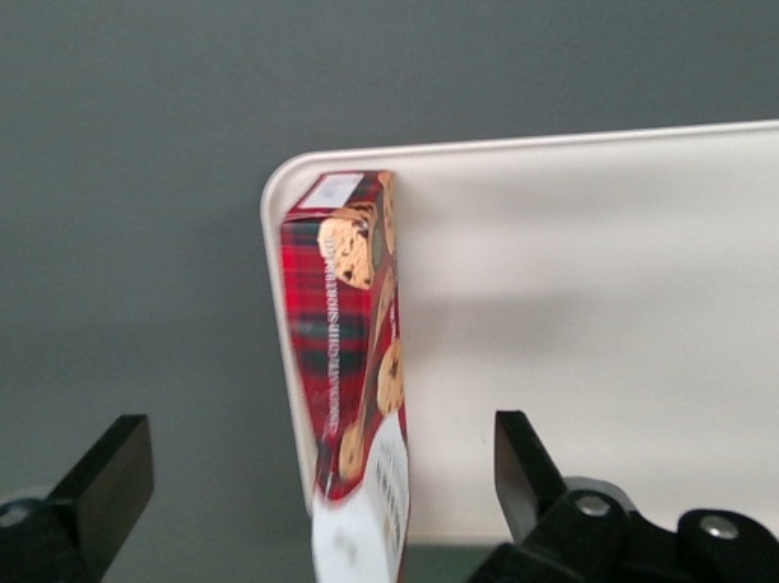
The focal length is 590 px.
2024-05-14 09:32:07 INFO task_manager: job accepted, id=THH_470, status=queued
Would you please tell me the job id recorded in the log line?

The job id is THH_470.

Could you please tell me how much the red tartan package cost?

I'm sorry, but the price can't be determined from this photo.

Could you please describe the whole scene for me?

A long, narrow package with a red tartan design and pictures of cookies rests along the left side of a white tray with rounded corners. The tray is on a plain grey surface, and the dark jaws of a gripper are visible at the bottom left and bottom right.

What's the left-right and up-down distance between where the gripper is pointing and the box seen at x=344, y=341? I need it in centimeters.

0.8 cm to the right, then 2.5 cm up

